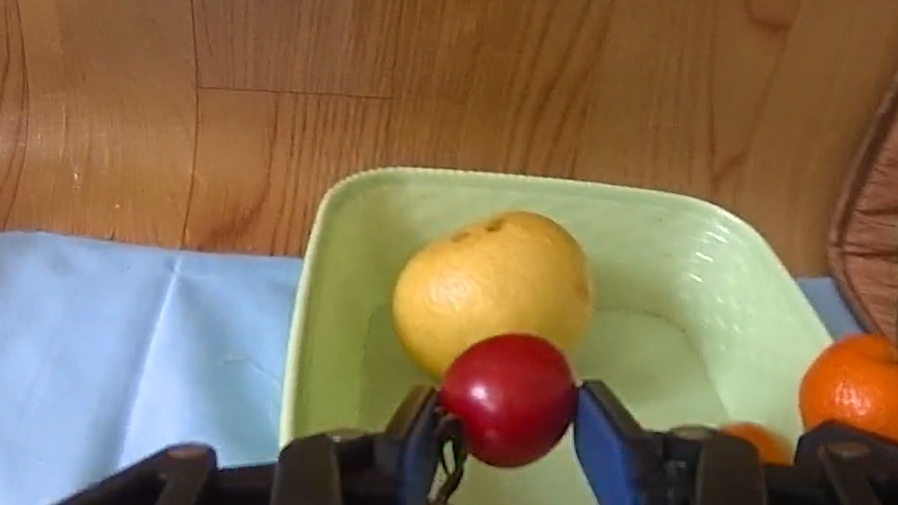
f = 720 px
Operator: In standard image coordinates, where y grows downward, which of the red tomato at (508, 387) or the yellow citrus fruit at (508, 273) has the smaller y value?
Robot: the yellow citrus fruit
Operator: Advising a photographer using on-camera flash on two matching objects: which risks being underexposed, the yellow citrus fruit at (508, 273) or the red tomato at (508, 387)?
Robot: the yellow citrus fruit
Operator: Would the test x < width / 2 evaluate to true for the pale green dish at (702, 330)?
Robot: no
